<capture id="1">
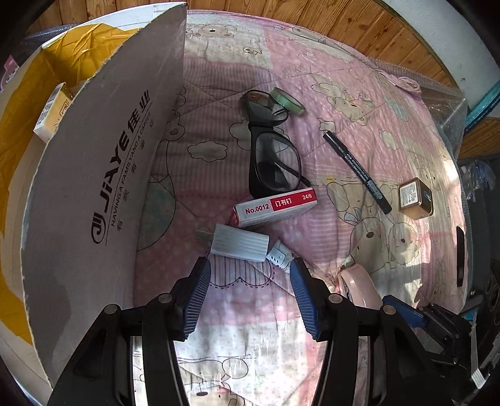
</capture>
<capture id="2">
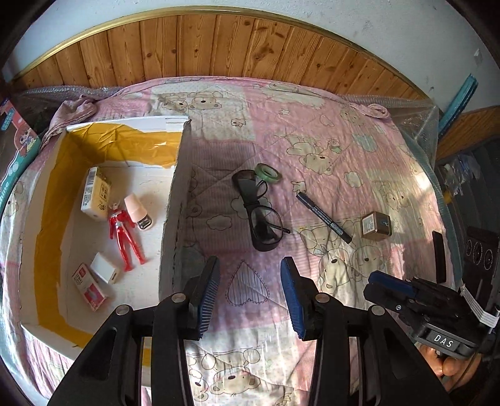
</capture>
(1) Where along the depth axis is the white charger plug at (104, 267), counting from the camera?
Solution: roughly 8.4in
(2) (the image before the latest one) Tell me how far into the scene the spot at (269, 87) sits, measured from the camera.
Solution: roughly 8.9in
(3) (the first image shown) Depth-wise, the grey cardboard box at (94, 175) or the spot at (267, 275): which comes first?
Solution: the grey cardboard box at (94, 175)
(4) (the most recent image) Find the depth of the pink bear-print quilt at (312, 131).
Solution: roughly 17.0in
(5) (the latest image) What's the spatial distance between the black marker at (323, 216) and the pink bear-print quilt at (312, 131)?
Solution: roughly 9.3in
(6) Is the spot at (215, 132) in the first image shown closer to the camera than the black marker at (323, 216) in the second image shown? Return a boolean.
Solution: true
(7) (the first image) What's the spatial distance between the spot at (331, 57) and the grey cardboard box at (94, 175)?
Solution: roughly 19.9in
